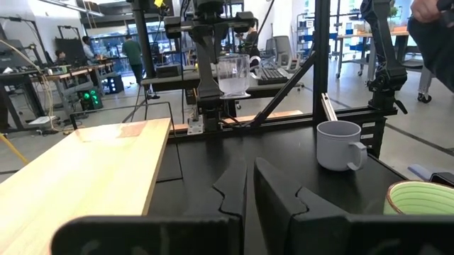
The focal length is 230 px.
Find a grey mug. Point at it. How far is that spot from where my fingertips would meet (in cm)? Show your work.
Where the fingertips would meet: pixel (250, 169), depth ≈ 11.0 cm
Grey mug: pixel (340, 144), depth ≈ 45.9 cm
Forward = object depth - fingertip depth = 45.9 - 11.0 = 34.9 cm
Right of the fingertips ≈ 21.3 cm
Down from the fingertips ≈ 1.1 cm
Distance = √(forward² + right² + down²) = √(34.9² + 21.3² + 1.1²) = 40.9 cm
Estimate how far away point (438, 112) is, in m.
2.86
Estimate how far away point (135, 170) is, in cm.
29.4
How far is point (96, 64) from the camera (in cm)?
475.9
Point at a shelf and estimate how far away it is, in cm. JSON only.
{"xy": [79, 178], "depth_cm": 28.9}
